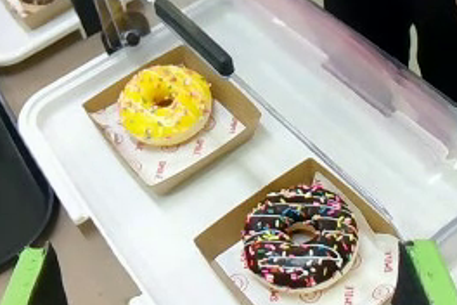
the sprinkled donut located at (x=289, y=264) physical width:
9.3 cm
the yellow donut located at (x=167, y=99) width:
8.9 cm
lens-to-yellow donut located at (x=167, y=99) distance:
63.3 cm
